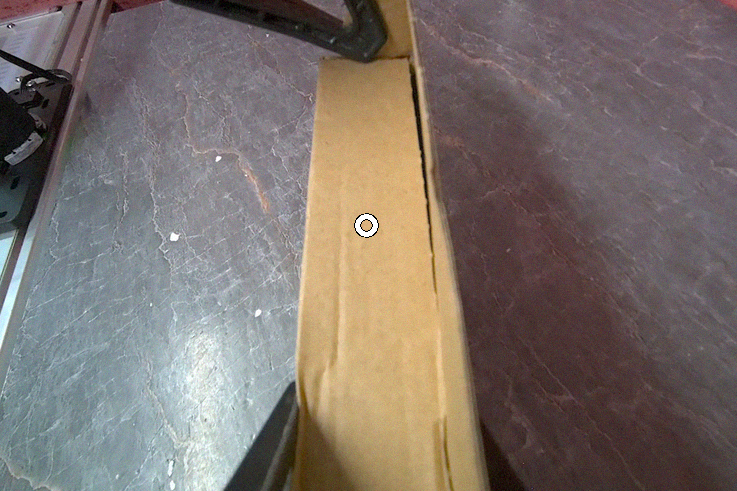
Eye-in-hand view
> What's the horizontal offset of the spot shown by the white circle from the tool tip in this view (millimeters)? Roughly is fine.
Right: 1 mm
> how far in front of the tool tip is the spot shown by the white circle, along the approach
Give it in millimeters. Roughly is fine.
32 mm
